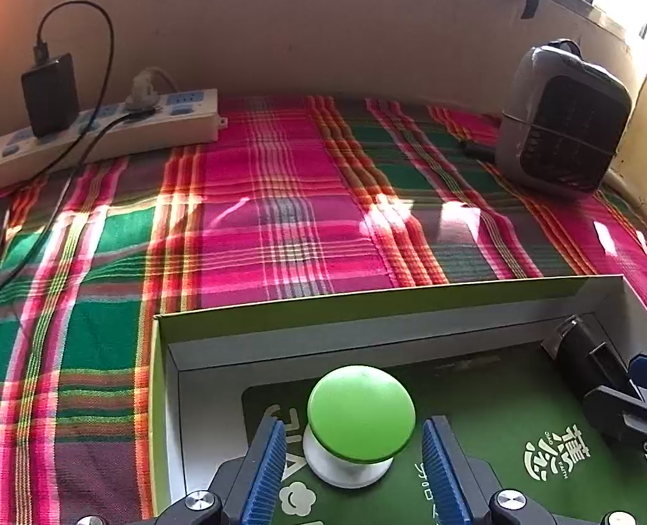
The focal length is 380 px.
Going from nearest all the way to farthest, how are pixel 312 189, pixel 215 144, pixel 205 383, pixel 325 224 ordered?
1. pixel 205 383
2. pixel 325 224
3. pixel 312 189
4. pixel 215 144

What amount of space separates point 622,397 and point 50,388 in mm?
242

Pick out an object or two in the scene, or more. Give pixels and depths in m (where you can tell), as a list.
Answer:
- green-capped white knob [359, 426]: 0.106 m
- open box [377, 302]: 0.145 m
- black charger [50, 94]
- white power strip [101, 151]: 0.272 m

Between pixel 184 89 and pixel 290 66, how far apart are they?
4.71 inches

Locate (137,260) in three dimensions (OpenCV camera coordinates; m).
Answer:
(-0.100, -0.005, 0.191)

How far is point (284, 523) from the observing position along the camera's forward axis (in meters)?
0.11

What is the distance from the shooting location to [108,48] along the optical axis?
32.5cm

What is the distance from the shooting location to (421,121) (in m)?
0.39

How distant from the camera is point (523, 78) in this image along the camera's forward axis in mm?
264

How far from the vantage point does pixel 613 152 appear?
0.27m

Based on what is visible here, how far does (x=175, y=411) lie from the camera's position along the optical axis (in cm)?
12.7

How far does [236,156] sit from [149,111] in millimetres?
96

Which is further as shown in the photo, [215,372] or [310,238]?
[310,238]

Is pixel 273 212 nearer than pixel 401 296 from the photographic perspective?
No

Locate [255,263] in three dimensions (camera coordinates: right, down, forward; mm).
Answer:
(-35, 0, 199)

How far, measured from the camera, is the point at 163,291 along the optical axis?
0.583ft

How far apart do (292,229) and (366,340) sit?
3.52 inches

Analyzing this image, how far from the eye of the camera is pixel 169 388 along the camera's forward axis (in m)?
0.12
